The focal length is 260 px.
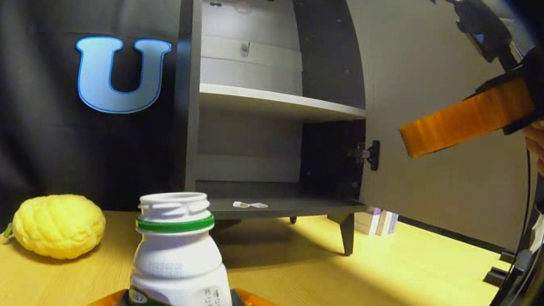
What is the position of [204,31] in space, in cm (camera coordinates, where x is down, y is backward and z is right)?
(-37.3, -61.1, -15.1)

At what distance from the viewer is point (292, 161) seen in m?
0.73

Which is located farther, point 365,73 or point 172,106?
point 172,106

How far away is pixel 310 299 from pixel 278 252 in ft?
0.61

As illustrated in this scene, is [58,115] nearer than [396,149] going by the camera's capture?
No

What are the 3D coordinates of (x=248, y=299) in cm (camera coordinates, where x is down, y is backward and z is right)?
(9.8, -13.2, -0.6)

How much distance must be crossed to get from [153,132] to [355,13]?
69.1 cm

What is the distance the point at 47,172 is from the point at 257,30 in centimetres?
80.7

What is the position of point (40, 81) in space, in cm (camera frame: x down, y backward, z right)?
(-28.1, -52.4, -67.0)

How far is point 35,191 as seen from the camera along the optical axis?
532 mm

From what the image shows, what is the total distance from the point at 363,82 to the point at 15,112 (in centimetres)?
95.9

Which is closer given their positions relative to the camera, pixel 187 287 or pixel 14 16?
pixel 187 287

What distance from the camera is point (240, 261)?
1.553 feet

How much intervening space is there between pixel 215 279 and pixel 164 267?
0.03 m

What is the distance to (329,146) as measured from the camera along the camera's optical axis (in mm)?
629

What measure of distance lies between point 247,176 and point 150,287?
1.915ft

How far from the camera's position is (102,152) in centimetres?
64.8

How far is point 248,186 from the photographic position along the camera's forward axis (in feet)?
1.97

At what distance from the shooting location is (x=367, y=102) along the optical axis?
0.51 meters

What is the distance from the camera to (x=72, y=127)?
59.4 centimetres

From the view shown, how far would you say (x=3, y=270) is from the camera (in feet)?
0.70
